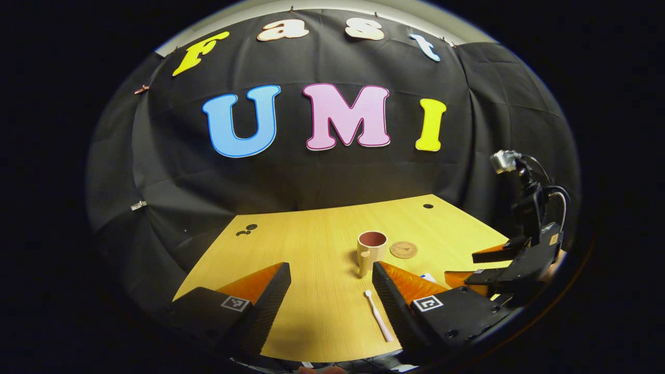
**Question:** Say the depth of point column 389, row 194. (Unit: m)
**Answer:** roughly 0.80 metres

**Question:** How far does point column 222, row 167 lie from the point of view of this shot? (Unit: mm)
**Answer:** roughly 586 millimetres

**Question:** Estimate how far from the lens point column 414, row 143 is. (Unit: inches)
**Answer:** roughly 26 inches

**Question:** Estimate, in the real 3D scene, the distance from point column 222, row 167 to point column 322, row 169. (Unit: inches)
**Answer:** roughly 17 inches

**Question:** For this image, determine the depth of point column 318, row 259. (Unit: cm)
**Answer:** roughly 46 centimetres

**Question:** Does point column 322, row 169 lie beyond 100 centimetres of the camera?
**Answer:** no

